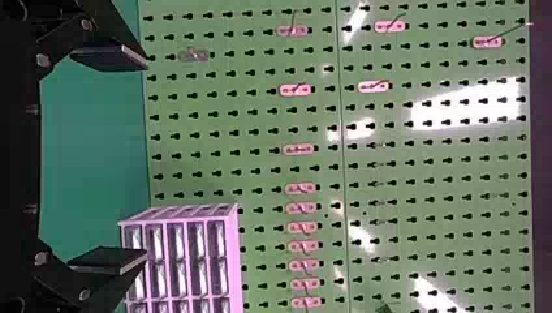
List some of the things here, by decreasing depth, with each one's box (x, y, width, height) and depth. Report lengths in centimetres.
- pink pegboard hook: [290, 278, 32, 13], 72.2 cm
- pink pegboard hook: [289, 260, 31, 15], 72.0 cm
- pink pegboard hook: [288, 240, 31, 16], 71.7 cm
- pink pegboard hook: [288, 222, 30, 14], 71.6 cm
- pink pegboard hook: [286, 202, 30, 12], 71.4 cm
- pink pegboard hook: [285, 183, 31, 11], 71.3 cm
- green metal pegboard: [139, 0, 393, 313], 71.2 cm
- pink pegboard hook: [473, 37, 31, 11], 71.1 cm
- pink pegboard hook: [473, 22, 61, 26], 71.1 cm
- pink pegboard hook: [283, 143, 32, 13], 71.0 cm
- pink pegboard hook: [358, 80, 33, 14], 70.7 cm
- pink pegboard hook: [280, 83, 32, 15], 70.1 cm
- pink pegboard hook: [375, 21, 31, 13], 70.1 cm
- pink pegboard hook: [276, 25, 33, 12], 69.9 cm
- purple drawer cabinet: [118, 203, 125, 110], 56.1 cm

